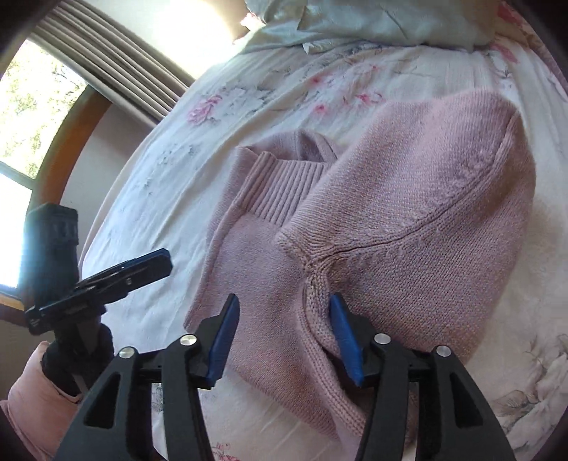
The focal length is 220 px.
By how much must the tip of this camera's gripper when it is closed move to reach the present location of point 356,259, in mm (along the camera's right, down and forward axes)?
(45, -25, 3)

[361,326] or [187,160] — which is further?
[187,160]

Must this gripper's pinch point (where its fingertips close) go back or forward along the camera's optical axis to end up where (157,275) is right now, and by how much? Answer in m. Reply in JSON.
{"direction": "forward", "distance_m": 0.022}

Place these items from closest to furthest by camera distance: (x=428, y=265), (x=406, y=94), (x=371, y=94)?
(x=428, y=265) → (x=406, y=94) → (x=371, y=94)

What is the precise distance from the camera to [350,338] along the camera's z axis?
0.263 ft

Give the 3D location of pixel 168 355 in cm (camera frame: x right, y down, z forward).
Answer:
(-4.2, 4.1, 6.3)

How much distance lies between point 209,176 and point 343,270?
270 mm

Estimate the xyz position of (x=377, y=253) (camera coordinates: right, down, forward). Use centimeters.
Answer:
(5.9, 0.8, 12.8)

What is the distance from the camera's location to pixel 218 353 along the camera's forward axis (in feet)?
0.245

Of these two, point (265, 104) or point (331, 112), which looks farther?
point (265, 104)

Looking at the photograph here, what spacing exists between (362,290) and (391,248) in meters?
0.033

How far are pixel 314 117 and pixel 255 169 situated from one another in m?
0.113

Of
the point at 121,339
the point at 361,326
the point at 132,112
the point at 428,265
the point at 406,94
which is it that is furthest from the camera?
the point at 132,112

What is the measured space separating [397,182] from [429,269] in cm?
6.1

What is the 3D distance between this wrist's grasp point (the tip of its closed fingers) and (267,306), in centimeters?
8.6

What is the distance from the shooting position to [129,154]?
2.945 feet

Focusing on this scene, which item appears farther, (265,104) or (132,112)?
(132,112)

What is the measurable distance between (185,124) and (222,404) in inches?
20.89

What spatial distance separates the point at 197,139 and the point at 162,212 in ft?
0.513

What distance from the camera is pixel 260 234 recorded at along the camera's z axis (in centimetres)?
24.3

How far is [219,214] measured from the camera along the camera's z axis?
262mm

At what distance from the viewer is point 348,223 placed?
0.136m

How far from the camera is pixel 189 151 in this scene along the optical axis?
35.8cm

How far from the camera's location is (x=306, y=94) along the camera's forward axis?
0.286 m

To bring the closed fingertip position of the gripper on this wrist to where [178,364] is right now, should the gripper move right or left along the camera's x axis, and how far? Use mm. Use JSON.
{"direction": "left", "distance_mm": 37}

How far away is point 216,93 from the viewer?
0.411 meters

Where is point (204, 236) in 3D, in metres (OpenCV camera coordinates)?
(-0.114, -0.007, 0.298)
